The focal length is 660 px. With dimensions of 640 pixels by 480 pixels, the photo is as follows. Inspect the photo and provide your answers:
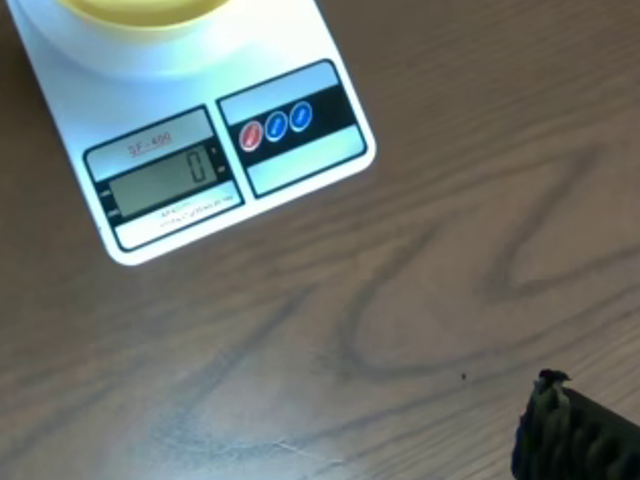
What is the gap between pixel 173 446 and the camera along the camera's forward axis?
32.7 centimetres

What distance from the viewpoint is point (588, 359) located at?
39.0 centimetres

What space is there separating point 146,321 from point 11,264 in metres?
0.075

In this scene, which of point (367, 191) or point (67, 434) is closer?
point (67, 434)

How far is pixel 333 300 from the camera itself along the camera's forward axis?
357 mm

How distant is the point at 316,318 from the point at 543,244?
0.138m

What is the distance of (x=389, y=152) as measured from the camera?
1.232 feet

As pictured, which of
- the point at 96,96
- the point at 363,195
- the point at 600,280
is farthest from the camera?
the point at 600,280

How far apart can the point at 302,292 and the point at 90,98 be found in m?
0.149

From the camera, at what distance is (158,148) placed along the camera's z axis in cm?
32.1

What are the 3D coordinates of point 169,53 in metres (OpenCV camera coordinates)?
(-0.072, -0.089, 0.303)

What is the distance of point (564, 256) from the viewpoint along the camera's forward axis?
39.4 cm

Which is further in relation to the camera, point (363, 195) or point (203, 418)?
point (363, 195)

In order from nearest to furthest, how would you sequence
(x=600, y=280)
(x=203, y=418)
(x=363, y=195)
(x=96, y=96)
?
(x=96, y=96)
(x=203, y=418)
(x=363, y=195)
(x=600, y=280)

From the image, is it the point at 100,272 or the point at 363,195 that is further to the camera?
the point at 363,195

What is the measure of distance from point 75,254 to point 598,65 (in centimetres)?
32.5

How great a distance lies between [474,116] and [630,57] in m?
0.112

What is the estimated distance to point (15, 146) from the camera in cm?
32.2

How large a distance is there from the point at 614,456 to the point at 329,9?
33.2 centimetres

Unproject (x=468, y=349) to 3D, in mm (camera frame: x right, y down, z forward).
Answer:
(78, 58, 373)

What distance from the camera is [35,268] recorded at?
31.9cm

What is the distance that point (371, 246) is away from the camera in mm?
366

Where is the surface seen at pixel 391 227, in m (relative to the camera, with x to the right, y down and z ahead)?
(0.038, -0.007, 0.370)
